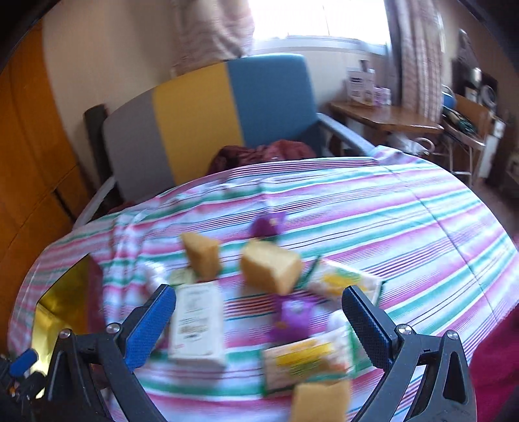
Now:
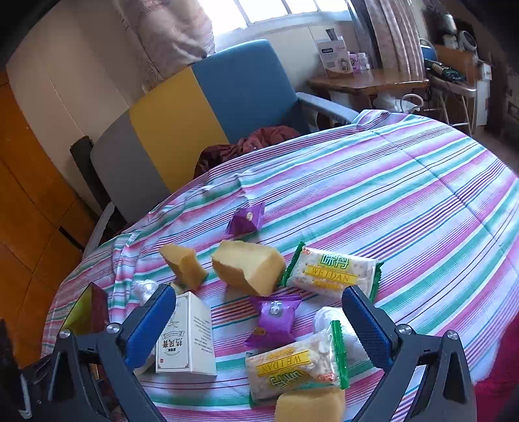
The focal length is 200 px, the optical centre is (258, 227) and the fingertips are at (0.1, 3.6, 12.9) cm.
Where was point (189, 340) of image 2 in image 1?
[213, 328]
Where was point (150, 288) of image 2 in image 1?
[160, 272]
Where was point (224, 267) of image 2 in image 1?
[252, 264]
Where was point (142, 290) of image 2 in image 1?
[152, 273]
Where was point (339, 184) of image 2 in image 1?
[354, 209]
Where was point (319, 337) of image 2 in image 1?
[336, 333]
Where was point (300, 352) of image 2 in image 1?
[322, 344]
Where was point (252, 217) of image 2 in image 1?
[274, 223]
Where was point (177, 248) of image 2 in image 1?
[201, 237]
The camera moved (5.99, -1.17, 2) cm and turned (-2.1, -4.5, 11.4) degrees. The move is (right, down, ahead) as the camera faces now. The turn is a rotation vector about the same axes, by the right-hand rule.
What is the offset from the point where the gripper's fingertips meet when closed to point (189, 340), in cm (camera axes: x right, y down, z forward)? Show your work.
In image 1: (213, 328)
Lens distortion: too large to triangulate
Depth ≈ 17.2 cm
Right of the camera ≈ -7.0 cm
Down from the camera ≈ 11.6 cm
From the fingertips = (right, down, depth) − fingertips = (-7.0, 11.6, 17.2) − (0.1, 3.6, 12.9) = (-7.1, 8.0, 4.3) cm
Is that point where the fingertips would close? no
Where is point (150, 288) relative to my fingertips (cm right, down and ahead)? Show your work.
In image 1: (160, 272)
Lens distortion: too large to triangulate
Depth ≈ 27.3 cm
Right of the camera ≈ -17.2 cm
Down from the camera ≈ 9.7 cm
From the fingertips = (right, down, depth) − fingertips = (-17.2, 9.7, 27.3) − (0.1, 3.6, 12.9) = (-17.3, 6.1, 14.4) cm
Is that point where the fingertips would close? no
